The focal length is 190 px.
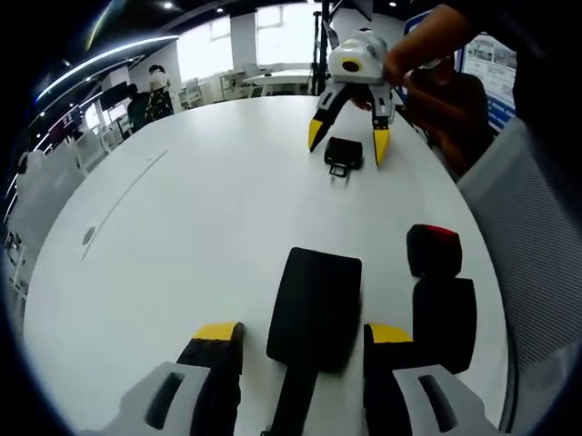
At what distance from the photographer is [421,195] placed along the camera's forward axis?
0.214 meters

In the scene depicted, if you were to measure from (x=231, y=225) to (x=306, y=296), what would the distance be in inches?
4.45

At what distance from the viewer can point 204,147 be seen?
311mm

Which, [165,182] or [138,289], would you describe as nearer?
[138,289]

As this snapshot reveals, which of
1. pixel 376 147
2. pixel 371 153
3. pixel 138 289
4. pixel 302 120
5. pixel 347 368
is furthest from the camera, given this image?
pixel 302 120

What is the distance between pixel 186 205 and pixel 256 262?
0.128 metres

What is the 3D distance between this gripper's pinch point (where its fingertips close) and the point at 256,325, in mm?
36

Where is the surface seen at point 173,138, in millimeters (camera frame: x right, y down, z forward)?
(-331, -247, 380)

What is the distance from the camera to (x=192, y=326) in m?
0.121

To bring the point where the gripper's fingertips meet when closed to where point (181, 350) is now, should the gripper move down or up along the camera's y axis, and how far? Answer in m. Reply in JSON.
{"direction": "down", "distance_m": 0.032}

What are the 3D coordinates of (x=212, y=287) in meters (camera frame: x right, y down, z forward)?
(-0.072, 0.045, 0.143)

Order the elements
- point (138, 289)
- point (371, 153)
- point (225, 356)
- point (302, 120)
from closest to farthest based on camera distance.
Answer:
point (225, 356) → point (138, 289) → point (371, 153) → point (302, 120)

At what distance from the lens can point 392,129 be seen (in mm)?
366

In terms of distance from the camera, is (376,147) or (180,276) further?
(376,147)

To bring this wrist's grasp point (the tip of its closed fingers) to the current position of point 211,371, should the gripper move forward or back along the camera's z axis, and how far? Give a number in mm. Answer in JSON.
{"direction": "back", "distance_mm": 62}

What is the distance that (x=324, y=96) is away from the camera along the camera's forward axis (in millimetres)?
235

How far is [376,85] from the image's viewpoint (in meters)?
0.201

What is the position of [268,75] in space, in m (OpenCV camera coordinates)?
(-0.325, -1.652, 1.510)

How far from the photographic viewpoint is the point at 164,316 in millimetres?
123

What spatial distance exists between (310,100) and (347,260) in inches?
23.92

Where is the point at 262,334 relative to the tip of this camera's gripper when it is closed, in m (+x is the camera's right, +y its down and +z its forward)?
(-0.030, 0.014, 0.005)

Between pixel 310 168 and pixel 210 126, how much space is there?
33.7cm

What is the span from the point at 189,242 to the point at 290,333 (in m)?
0.137

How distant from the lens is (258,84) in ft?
5.133

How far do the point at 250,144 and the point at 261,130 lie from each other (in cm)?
7.2

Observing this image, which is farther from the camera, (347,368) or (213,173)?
(213,173)

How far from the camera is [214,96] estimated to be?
356.5cm
